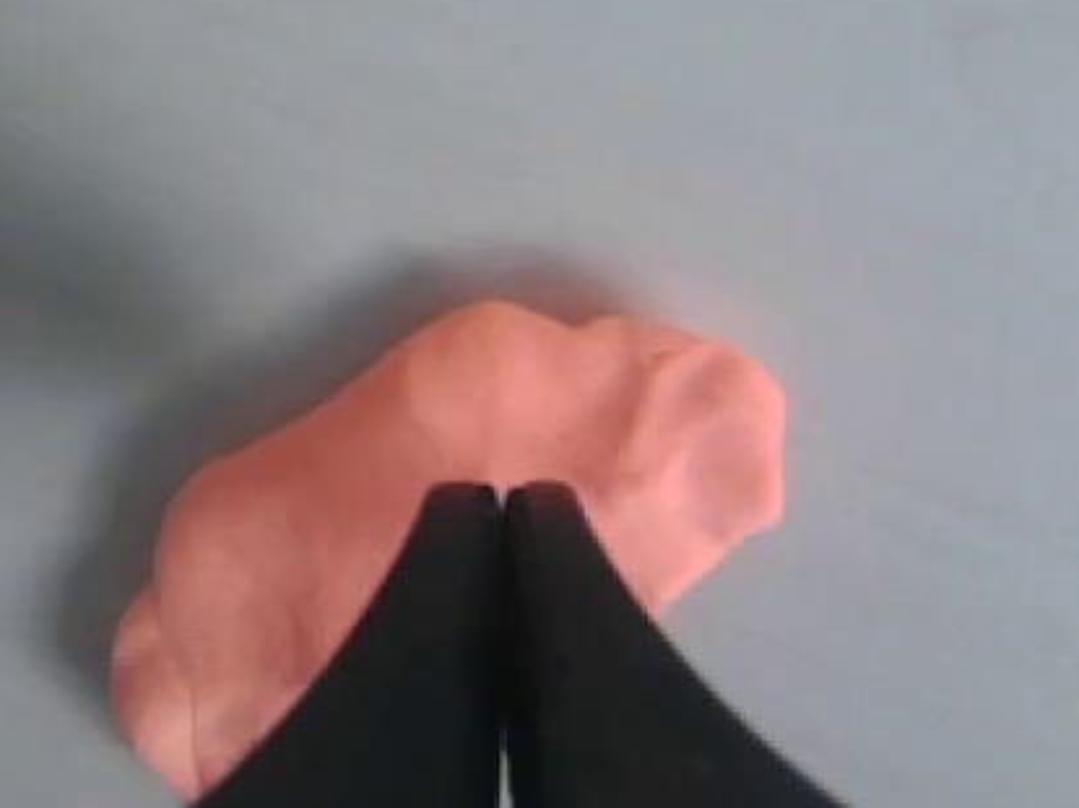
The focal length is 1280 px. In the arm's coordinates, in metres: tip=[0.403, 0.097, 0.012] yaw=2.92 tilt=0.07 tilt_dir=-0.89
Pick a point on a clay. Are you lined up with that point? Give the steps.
Clay: at (653, 416)
Spot straight below the gripper: (513, 474)
Error right in the picture: about 0.015 m
Error up in the picture: about 0.007 m
Picture right, in the arm's axes = (cos(yaw), sin(yaw)) = (cos(2.92), sin(2.92)) = (-0.976, 0.220)
Picture up, in the arm's axes = (-sin(yaw), cos(yaw)) = (-0.220, -0.976)
Move = error right * picture right + error up * picture up = 0.015 * (-0.976, 0.220) + 0.007 * (-0.220, -0.976) = (-0.016, -0.004) m
Goal = tip + move = (0.403, 0.097) + (-0.016, -0.004) = (0.387, 0.093) m
Length of the move = sqrt((-0.016)^2 + (-0.004)^2) = 0.016 m
Lined up (within 0.02 m)? 0.016 < 0.02, so yes
